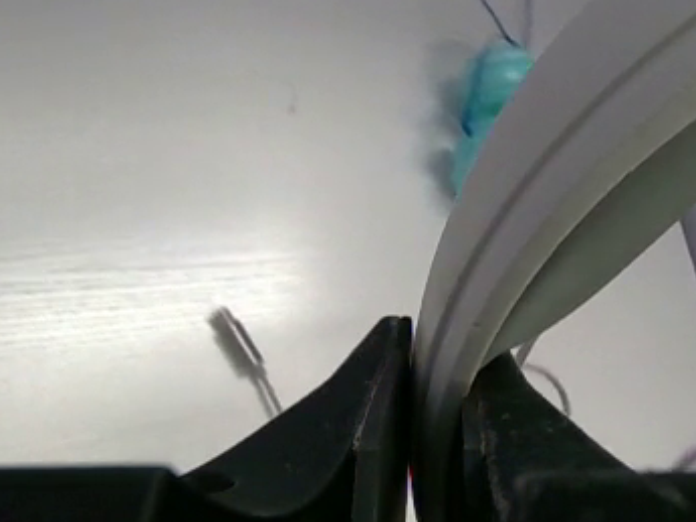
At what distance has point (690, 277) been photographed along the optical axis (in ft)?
2.735

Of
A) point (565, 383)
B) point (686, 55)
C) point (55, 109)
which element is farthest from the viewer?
point (565, 383)

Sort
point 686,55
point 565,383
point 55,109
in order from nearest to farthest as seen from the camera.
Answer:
point 686,55
point 55,109
point 565,383

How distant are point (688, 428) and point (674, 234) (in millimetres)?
217

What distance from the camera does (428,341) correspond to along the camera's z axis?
0.109 meters

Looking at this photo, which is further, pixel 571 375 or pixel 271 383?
pixel 571 375

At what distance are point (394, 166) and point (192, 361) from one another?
244 millimetres

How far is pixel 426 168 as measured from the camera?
0.698m

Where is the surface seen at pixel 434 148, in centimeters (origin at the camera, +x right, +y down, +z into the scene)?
(7.9, -10.2, 70.9)

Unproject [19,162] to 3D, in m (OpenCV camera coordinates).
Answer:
(-0.207, -0.063, 0.537)

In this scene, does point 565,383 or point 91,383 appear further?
point 565,383

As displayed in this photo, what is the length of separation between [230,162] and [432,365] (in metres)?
0.518

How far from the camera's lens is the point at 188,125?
600mm

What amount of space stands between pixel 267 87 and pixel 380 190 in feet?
0.402

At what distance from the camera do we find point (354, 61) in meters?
0.693

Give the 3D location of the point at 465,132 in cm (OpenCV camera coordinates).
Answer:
(11.0, -12.1, 73.0)

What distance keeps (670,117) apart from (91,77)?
0.548m

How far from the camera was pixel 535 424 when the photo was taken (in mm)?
90

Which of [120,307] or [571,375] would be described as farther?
[571,375]

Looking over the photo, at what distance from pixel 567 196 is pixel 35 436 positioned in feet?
1.536

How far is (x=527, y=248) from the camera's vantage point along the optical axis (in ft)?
0.308

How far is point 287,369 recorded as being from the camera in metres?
0.581

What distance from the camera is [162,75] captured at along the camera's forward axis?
1.977ft
